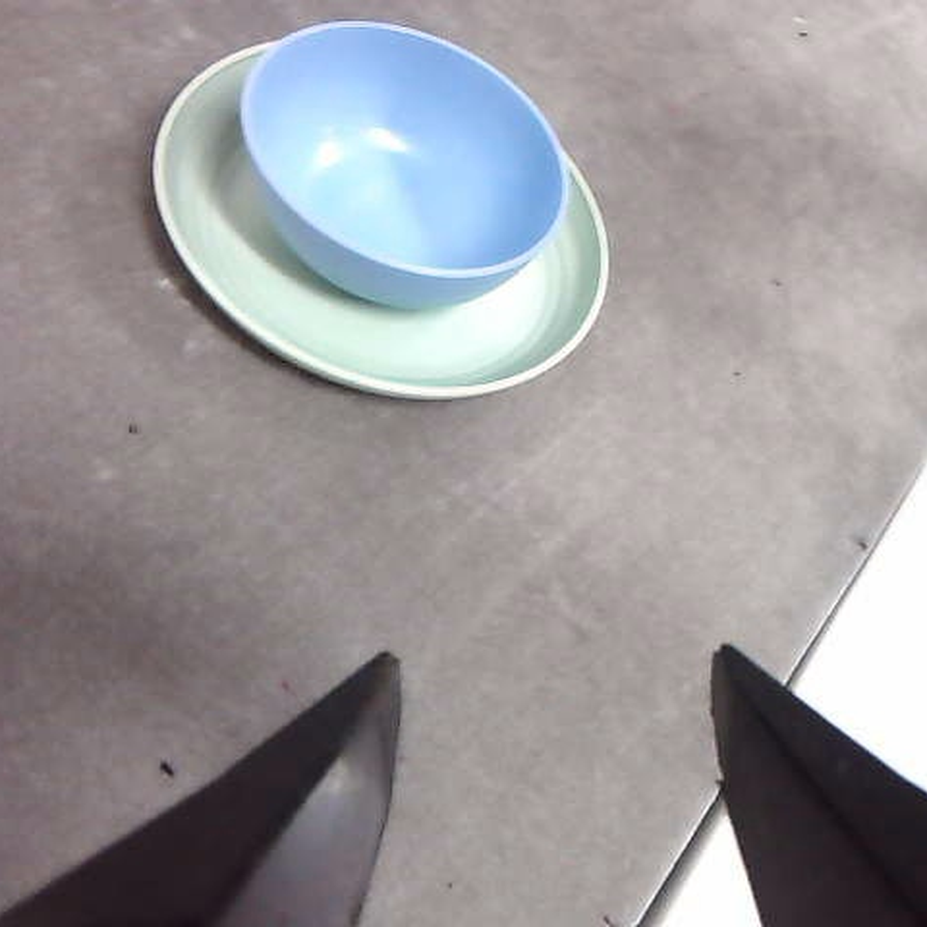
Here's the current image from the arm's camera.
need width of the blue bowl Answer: 5.2 inches.
